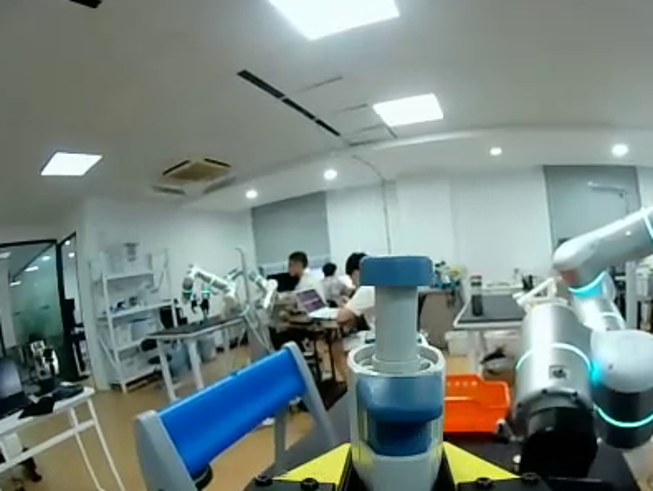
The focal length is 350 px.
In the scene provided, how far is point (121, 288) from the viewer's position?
4.258 m

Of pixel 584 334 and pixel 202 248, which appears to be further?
pixel 202 248

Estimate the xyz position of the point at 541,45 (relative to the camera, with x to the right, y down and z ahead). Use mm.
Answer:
(1405, -1561, 1899)

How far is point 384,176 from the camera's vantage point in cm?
553.6

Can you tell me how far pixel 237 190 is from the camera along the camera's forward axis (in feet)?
17.016

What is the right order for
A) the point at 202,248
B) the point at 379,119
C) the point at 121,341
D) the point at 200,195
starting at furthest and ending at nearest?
1. the point at 202,248
2. the point at 200,195
3. the point at 121,341
4. the point at 379,119

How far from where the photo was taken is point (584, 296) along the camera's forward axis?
548 millimetres

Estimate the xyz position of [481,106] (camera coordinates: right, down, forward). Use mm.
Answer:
(1471, -1483, 3129)

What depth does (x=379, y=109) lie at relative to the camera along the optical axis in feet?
10.396

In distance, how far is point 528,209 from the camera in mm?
4818

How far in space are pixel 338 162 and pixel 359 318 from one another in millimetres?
2516

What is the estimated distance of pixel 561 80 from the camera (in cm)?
232.4

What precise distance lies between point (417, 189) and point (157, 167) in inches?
150.01

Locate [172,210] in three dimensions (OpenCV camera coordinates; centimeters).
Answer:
(-249.0, -64.8, 530.1)

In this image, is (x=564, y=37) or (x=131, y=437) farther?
(x=131, y=437)

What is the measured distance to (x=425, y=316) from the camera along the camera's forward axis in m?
4.019

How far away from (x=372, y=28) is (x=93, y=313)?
444.5 cm

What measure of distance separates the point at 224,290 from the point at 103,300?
90.50 inches

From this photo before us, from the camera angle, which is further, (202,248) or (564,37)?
(202,248)

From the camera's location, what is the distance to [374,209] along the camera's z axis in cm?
581.7

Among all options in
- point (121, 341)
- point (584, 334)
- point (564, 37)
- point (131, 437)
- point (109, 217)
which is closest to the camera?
point (584, 334)

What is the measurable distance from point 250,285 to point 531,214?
4.229 m

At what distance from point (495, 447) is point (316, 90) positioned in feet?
9.349
